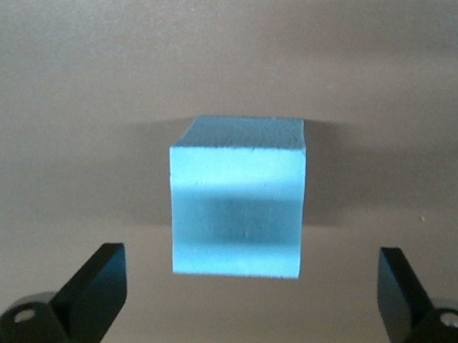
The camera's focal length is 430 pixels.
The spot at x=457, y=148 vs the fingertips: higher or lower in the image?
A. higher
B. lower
A
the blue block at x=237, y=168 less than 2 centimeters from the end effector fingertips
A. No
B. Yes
A
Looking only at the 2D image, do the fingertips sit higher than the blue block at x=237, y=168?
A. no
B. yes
A
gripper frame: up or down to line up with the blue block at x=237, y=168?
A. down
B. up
B
